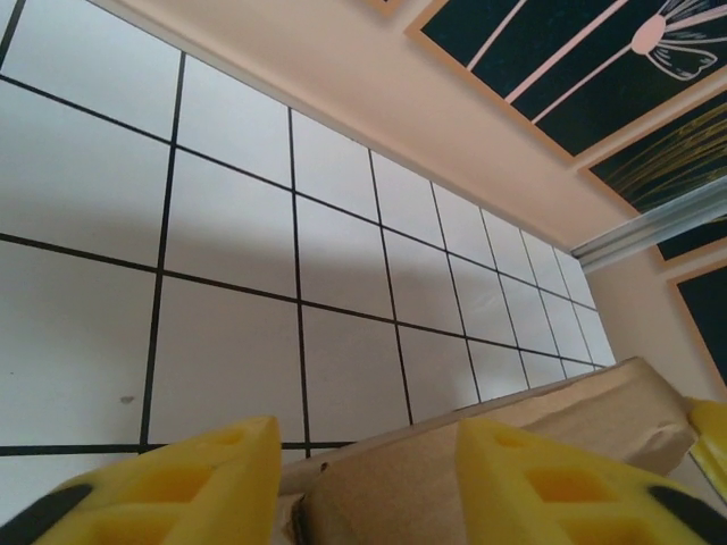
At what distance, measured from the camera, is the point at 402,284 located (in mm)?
421

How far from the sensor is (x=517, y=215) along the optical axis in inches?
26.84

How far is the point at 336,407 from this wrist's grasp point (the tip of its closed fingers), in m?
0.228

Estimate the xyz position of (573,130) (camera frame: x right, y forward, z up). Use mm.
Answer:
(262, 552, 180)

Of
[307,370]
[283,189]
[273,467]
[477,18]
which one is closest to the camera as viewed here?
[273,467]

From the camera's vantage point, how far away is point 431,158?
56.0cm

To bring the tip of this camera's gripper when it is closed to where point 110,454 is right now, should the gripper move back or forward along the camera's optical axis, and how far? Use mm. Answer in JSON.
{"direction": "forward", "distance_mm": 119}

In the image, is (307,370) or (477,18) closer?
(307,370)

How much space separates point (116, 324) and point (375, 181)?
0.293m

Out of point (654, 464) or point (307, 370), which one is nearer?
point (654, 464)

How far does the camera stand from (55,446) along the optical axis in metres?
0.201

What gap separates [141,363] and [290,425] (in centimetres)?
9.7

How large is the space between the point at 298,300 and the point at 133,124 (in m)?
0.163

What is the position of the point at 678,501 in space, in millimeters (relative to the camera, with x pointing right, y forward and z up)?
(43, 61, -31)

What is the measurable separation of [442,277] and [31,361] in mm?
358

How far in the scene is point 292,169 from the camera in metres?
0.384

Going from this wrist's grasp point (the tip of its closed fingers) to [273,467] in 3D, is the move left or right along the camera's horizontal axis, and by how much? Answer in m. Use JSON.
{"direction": "left", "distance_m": 0.018}

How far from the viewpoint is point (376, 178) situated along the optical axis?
0.464 metres

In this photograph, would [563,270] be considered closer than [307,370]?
No

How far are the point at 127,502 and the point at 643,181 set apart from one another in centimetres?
77.6

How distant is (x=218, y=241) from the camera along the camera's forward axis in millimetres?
304

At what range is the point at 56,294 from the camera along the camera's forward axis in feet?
0.742

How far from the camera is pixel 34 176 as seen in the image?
242 millimetres

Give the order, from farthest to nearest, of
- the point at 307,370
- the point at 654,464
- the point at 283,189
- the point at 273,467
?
the point at 283,189
the point at 307,370
the point at 654,464
the point at 273,467

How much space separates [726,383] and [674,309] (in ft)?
0.418

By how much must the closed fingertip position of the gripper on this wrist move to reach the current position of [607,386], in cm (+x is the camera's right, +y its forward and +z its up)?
(12.0, 12.7, -2.1)

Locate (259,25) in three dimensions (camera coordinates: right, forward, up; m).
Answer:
(-0.088, 0.384, 0.215)
